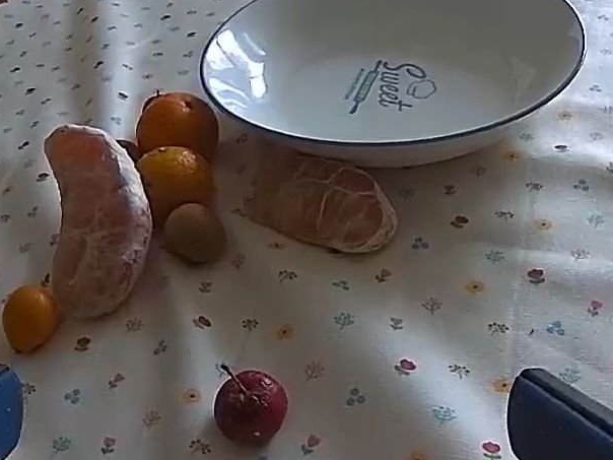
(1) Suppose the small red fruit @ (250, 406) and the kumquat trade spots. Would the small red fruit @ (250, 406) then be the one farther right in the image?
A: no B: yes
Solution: A: no
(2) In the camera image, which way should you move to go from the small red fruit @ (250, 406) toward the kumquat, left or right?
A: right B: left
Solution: B: left
